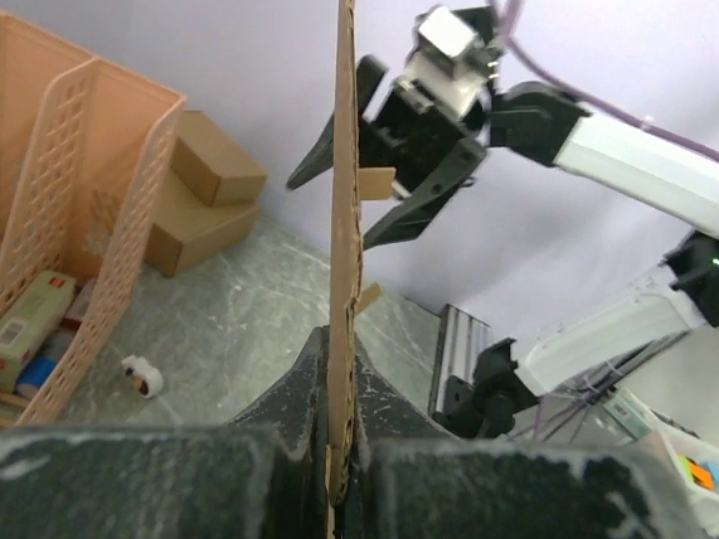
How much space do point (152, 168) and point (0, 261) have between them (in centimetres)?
14.8

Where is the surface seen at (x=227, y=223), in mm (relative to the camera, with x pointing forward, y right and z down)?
(701, -190, -66)

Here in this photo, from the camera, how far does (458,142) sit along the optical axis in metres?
0.382

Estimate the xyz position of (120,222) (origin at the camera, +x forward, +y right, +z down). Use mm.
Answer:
(405, -201, -40)

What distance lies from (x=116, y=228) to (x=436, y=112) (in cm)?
27.7

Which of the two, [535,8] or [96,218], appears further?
[535,8]

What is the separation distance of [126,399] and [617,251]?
0.761 meters

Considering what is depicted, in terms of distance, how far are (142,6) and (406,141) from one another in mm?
617

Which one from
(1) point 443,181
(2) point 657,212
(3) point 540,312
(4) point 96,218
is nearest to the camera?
(1) point 443,181

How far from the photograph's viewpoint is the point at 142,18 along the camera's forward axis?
787 millimetres

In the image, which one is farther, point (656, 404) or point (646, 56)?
point (656, 404)

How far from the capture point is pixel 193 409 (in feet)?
1.719

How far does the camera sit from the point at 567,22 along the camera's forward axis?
27.32 inches

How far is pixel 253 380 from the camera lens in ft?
1.938

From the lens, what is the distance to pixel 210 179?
690mm

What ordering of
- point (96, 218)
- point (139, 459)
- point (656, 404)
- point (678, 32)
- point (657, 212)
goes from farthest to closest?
point (656, 404)
point (657, 212)
point (678, 32)
point (96, 218)
point (139, 459)

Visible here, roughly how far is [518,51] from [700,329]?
1.994 ft

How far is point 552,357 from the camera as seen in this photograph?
561mm

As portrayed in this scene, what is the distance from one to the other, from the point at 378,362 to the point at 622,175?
40.6 centimetres

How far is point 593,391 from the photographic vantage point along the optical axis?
91.3 centimetres

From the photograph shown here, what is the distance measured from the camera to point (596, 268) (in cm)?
84.6

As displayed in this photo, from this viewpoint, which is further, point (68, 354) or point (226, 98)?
point (226, 98)

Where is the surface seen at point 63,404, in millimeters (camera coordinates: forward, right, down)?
(461, -287, 131)
